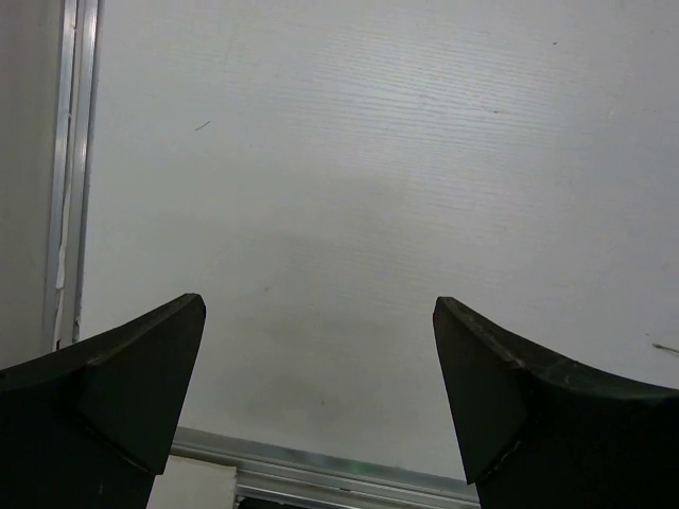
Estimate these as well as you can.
Q1. The spot at (632, 87) vs the spot at (64, 477): how much deeper into the scene is the first? Roughly is fine.
A1. ~21 centimetres

Q2. Find the distance between the spot at (396, 396) and the camera. Roughly is fine.
A2. ~34 centimetres

Q3. Find the distance between the spot at (396, 396) and the spot at (582, 49). Roughly is fine.
A3. ~29 centimetres

Q4. What's the z-distance of the spot at (582, 49) from the camera? Roughly is fine.
A4. ~29 centimetres

Q5. The spot at (296, 59) is how far from the spot at (632, 87)? Roughly is fine.
A5. ~24 centimetres

Q6. Judging from the image, how far is the spot at (193, 35) from the spot at (657, 350)? Roughly is fine.
A6. ~42 centimetres

Q7. Say the depth of the spot at (296, 59). Roughly is fine.
A7. ~30 centimetres

Q8. Estimate the distance from the camera to the spot at (657, 350). Roughly is fine.
A8. ~32 centimetres

